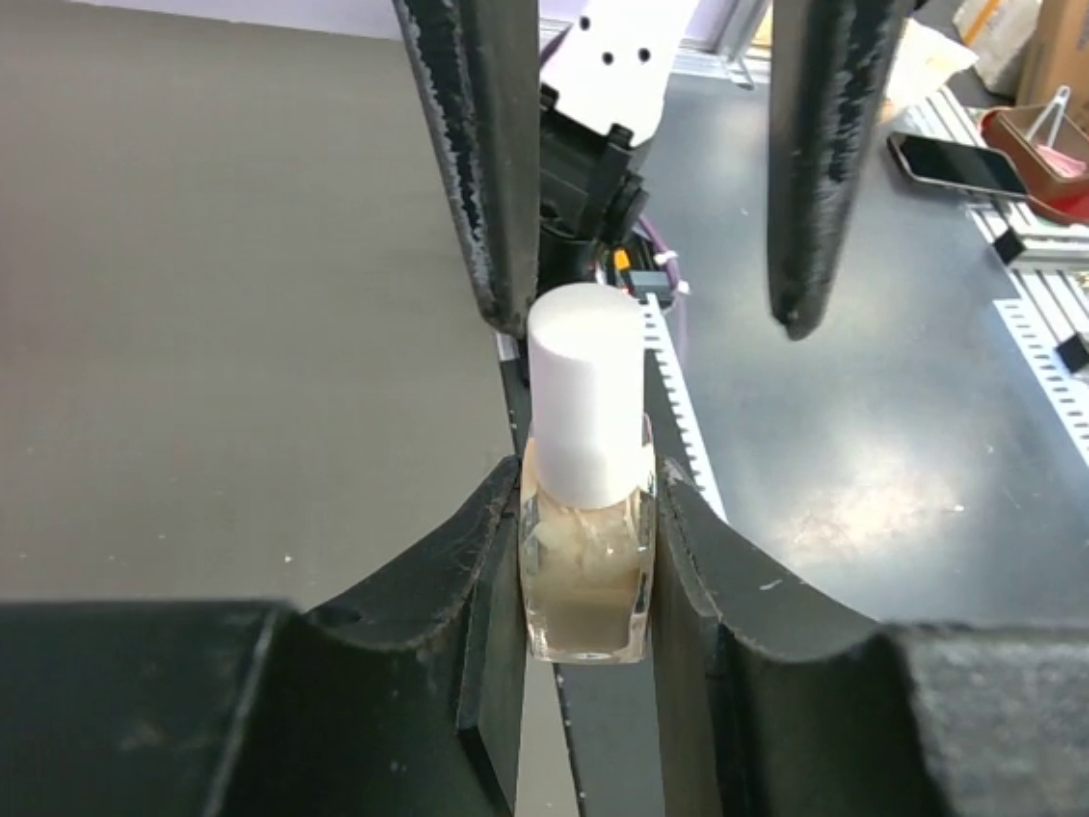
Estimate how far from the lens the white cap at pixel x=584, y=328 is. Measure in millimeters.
92 mm.
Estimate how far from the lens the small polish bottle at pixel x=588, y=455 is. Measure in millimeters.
102 mm.
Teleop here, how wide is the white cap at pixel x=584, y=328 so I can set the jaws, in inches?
0.6 in.
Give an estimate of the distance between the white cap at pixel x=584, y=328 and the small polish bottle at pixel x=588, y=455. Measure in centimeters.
1.9 cm.
